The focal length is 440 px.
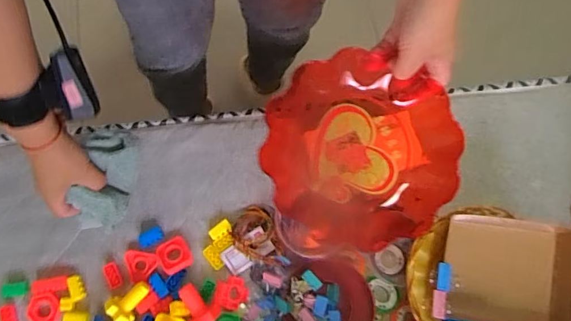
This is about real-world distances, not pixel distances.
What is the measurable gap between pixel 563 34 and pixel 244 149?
1.632 meters

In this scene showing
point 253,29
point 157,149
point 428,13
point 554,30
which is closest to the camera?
point 428,13

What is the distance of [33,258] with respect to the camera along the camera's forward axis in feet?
1.930

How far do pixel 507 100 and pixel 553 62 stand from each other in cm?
132.4

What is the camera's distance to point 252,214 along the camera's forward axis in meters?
0.625

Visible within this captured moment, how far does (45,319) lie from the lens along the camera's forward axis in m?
0.566

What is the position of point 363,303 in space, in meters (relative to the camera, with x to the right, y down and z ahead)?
(0.093, 0.178, 0.569)

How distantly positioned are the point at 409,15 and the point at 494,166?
339 millimetres

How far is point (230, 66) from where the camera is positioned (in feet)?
3.683

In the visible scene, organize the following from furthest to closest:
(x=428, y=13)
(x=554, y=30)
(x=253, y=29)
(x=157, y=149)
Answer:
(x=554, y=30) → (x=253, y=29) → (x=157, y=149) → (x=428, y=13)

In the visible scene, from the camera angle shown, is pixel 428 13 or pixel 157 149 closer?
pixel 428 13

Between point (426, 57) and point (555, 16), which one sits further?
point (555, 16)

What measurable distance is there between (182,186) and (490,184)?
450mm

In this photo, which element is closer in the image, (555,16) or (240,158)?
(240,158)

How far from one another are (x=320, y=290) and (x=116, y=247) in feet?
0.934

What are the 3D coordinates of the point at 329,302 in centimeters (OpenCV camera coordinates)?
(5.3, 18.2, 57.8)

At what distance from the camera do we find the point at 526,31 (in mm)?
1842

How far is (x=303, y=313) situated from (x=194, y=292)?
0.145 metres

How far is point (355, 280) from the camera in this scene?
0.584 m

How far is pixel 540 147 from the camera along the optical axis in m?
0.702

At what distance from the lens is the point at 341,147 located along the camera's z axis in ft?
1.740

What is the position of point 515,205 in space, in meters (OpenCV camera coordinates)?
(0.318, 0.063, 0.672)

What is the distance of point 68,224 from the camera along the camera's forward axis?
23.63 inches
